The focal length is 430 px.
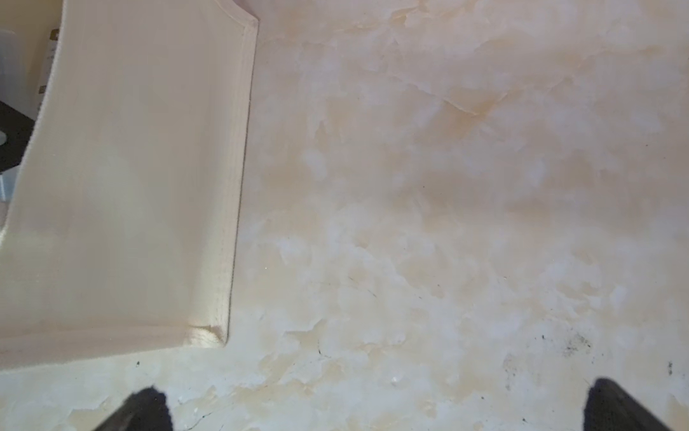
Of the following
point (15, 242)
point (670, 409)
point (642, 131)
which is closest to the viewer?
point (15, 242)

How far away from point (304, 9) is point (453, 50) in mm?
129

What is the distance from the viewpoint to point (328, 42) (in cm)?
33.8

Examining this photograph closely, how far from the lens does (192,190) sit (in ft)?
0.937

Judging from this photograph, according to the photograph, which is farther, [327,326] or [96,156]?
[327,326]

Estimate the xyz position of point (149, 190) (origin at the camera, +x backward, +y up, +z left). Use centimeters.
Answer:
(-25.0, 1.5, 10.8)

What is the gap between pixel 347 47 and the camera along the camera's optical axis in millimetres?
334

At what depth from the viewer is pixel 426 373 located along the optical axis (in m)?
0.277

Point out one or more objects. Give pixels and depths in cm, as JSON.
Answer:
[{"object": "bare cream marbled table", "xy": [576, 131], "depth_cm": 28.7}]

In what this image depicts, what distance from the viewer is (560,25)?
0.996 feet

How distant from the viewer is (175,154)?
0.881 feet

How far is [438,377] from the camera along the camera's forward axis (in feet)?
0.904

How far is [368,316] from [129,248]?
0.146 m

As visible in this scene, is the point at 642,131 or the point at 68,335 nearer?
the point at 68,335

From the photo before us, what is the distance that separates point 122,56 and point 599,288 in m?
0.307

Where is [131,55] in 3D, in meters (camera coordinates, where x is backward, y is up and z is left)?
(-0.232, 0.081, 0.113)

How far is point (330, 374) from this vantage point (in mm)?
287

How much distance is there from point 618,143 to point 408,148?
14.6cm
